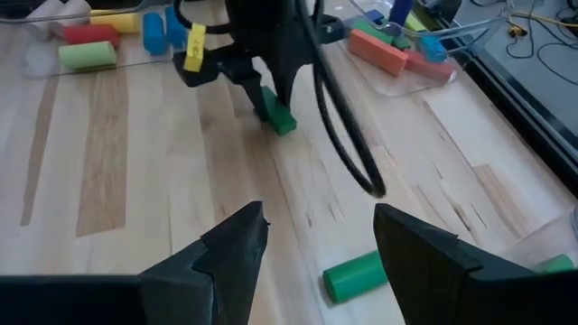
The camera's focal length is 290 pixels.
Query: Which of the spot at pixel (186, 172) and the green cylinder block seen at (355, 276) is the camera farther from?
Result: the spot at pixel (186, 172)
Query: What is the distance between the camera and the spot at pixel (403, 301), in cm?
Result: 8.5 centimeters
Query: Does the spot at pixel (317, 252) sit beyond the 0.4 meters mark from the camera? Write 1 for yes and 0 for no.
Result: 0
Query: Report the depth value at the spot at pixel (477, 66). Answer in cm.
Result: 43.1 centimeters
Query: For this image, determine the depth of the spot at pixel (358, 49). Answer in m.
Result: 0.442 meters
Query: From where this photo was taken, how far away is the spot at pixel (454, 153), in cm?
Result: 36.3 centimeters
